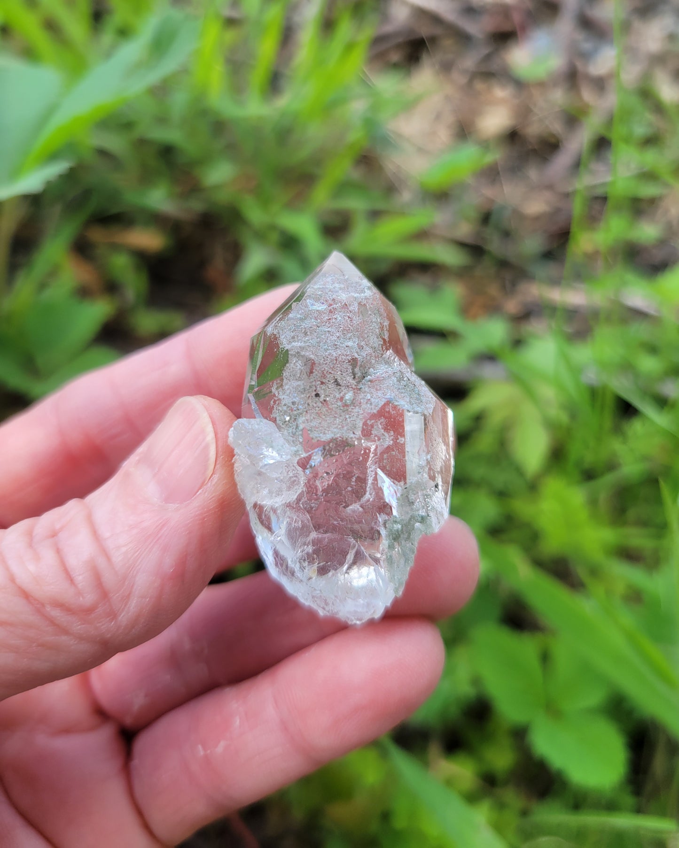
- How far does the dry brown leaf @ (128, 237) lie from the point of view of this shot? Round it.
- 38 cm.
